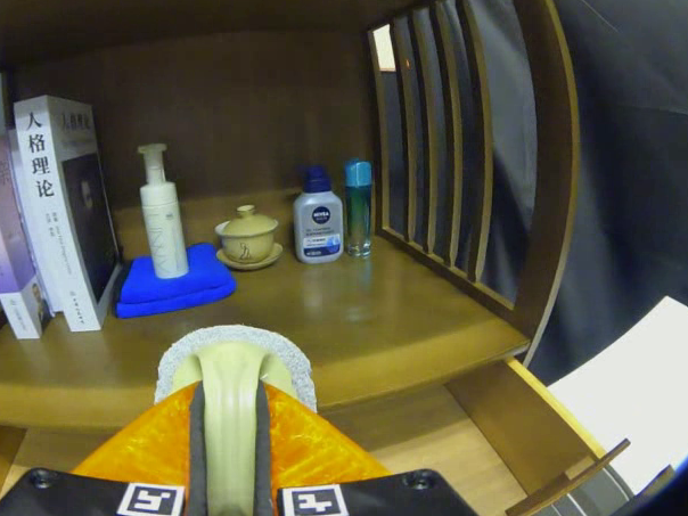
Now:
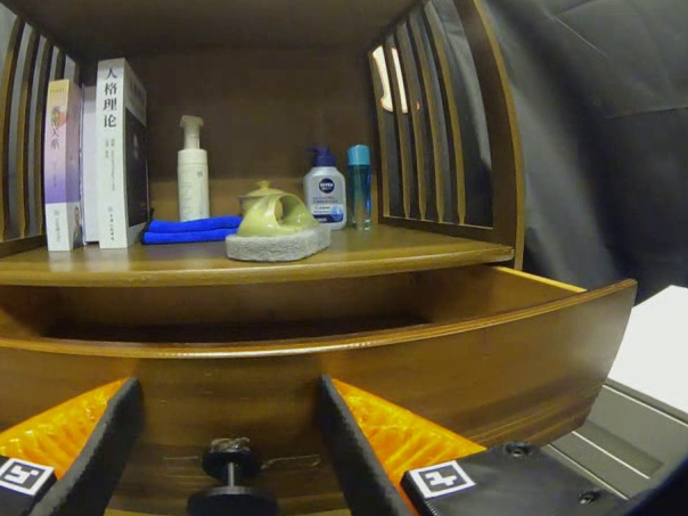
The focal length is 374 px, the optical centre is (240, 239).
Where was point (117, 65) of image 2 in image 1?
[40, 107]
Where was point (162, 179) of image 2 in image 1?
[128, 207]
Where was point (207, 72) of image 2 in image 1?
[165, 66]
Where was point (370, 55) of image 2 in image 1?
[372, 34]
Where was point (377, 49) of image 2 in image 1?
[382, 29]
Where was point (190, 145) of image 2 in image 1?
[154, 179]
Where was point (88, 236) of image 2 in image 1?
[55, 308]
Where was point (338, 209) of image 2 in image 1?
[335, 239]
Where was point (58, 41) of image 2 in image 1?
out of view
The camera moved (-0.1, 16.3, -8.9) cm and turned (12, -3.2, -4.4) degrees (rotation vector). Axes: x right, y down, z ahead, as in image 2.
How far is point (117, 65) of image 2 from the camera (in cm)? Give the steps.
In image 1: (40, 107)
Lens distortion: too large to triangulate
Estimated depth ≈ 40.8 cm
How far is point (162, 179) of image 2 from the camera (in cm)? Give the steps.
In image 1: (128, 207)
Lens distortion: too large to triangulate
Estimated depth ≈ 61.9 cm
